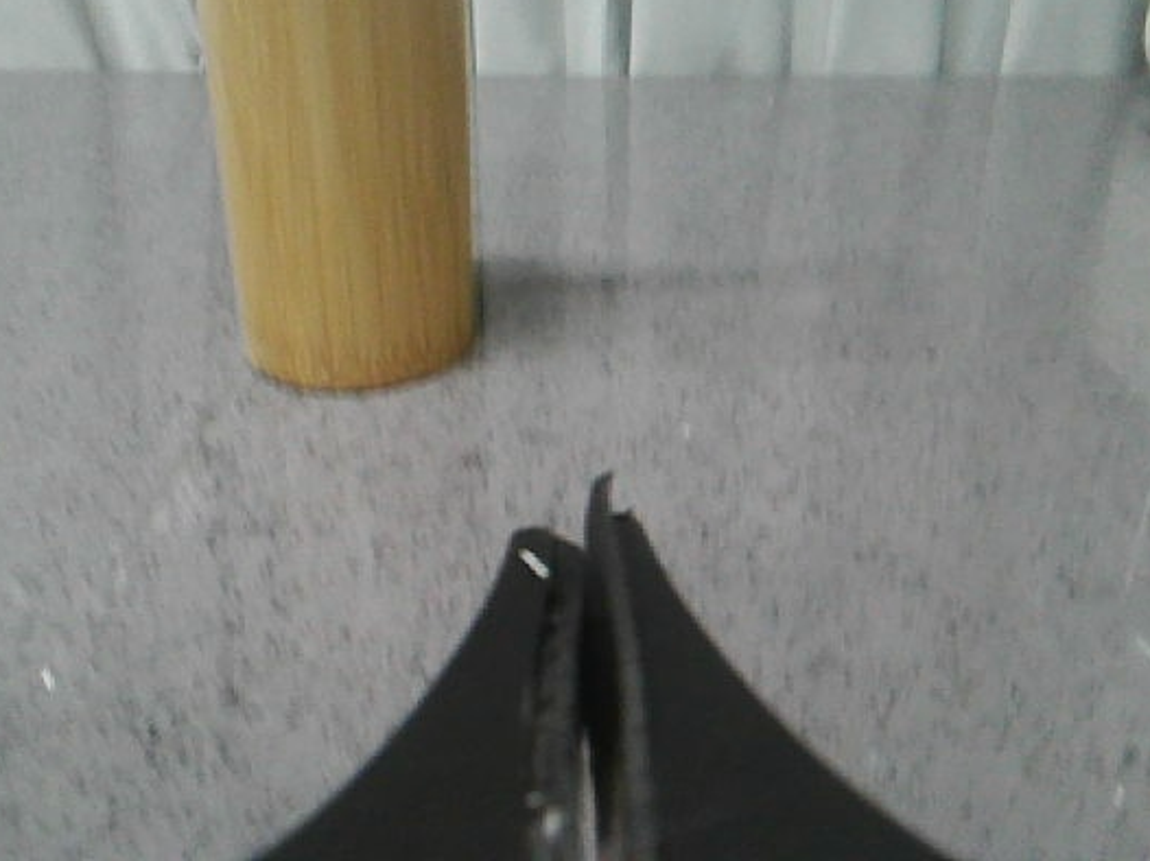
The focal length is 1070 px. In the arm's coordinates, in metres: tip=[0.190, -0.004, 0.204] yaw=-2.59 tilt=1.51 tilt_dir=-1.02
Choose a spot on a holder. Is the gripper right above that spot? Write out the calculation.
Holder: at (337, 162)
Where the gripper would land: below the image
Offset right in the image ≈ -0.069 m
Offset up in the image ≈ 0.215 m
Image right, in the arm's axes = (cos(yaw), sin(yaw)) = (cos(-2.59), sin(-2.59)) = (-0.852, -0.524)
Image up, in the arm's axes = (-sin(yaw), cos(yaw)) = (0.524, -0.852)
Move = offset right × image right + offset up × image up = -0.069 × (-0.852, -0.524) + 0.215 × (0.524, -0.852) = (0.171, -0.147) m
Goal = tip + move = (0.190, -0.004) + (0.171, -0.147) = (0.361, -0.151) m
Length of the move = √(0.171² + (-0.147)²) = 0.225 m
Lined up (within 0.02 m)? 0.225 ≥ 0.02, so no
